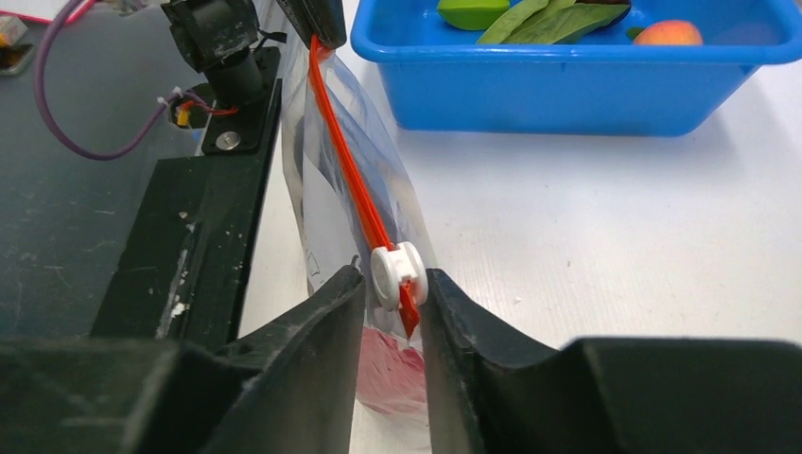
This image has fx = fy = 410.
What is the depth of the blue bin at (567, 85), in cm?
35.6
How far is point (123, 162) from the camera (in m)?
0.493
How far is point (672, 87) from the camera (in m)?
0.373
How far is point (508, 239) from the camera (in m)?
0.392
